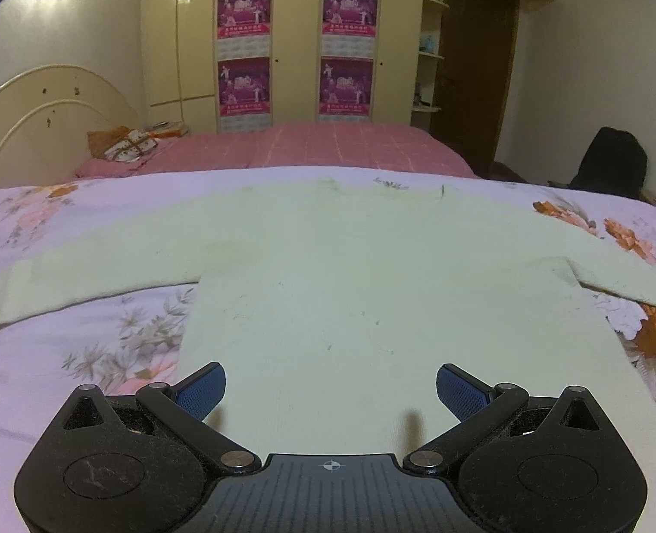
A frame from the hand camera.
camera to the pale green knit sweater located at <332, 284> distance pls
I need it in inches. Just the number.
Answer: 9.4
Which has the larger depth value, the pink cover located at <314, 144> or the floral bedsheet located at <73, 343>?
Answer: pink cover
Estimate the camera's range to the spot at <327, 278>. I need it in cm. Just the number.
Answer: 24.5
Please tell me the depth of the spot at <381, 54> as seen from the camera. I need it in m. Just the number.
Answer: 2.057
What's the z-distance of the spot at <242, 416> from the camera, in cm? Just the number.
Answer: 15.5
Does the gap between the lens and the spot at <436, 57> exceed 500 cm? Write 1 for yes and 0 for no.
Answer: 0
